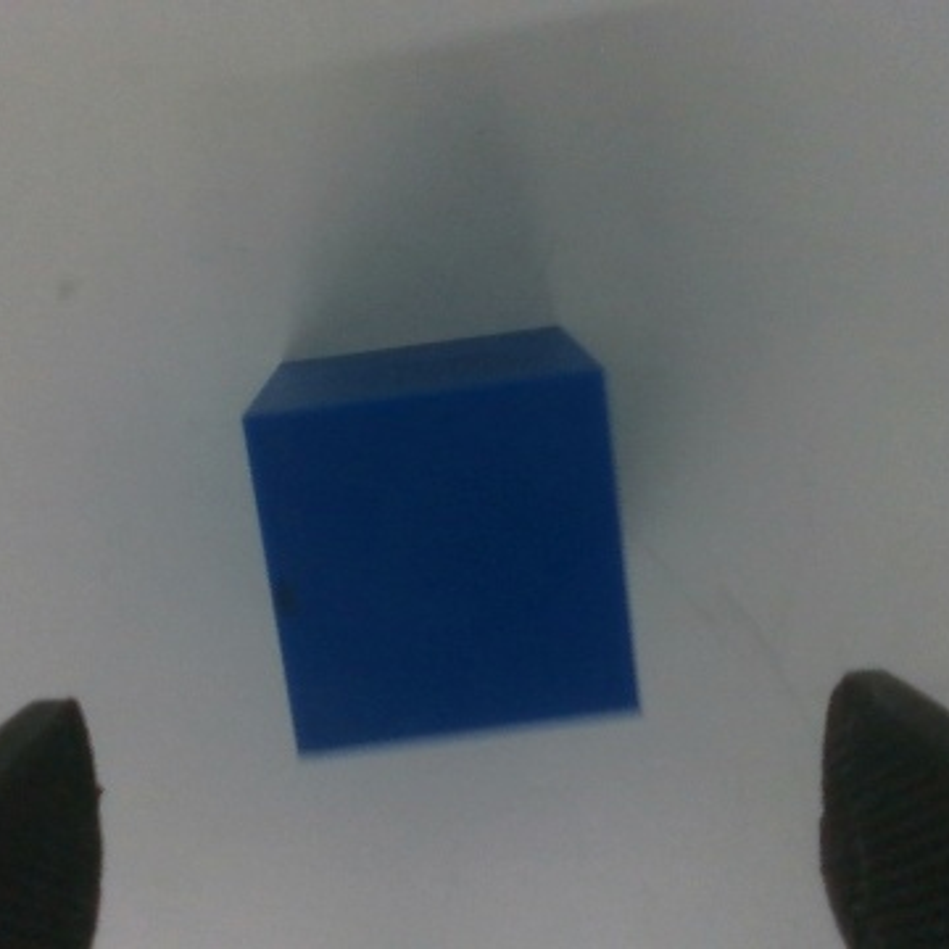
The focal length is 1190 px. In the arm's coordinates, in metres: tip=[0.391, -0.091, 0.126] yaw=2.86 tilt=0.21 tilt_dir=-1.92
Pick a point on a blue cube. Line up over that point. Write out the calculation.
Blue cube: pixel (438, 541)
Where the gripper would land: (464, 625)
Offset right in the image ≈ -0.003 m
Offset up in the image ≈ 0.012 m
Image right, in the arm's axes = (cos(yaw), sin(yaw)) = (cos(2.86), sin(2.86)) = (-0.961, 0.278)
Image up, in the arm's axes = (-sin(yaw), cos(yaw)) = (-0.278, -0.961)
Move = offset right × image right + offset up × image up = -0.003 × (-0.961, 0.278) + 0.012 × (-0.278, -0.961) = (0.000, -0.012) m
New position = tip + move = (0.391, -0.091) + (0.000, -0.012) = (0.391, -0.103) m
Length of the move = √(0.000² + (-0.012)²) = 0.012 m
Already lined up (within 0.02 m)? 0.012 < 0.02, so yes
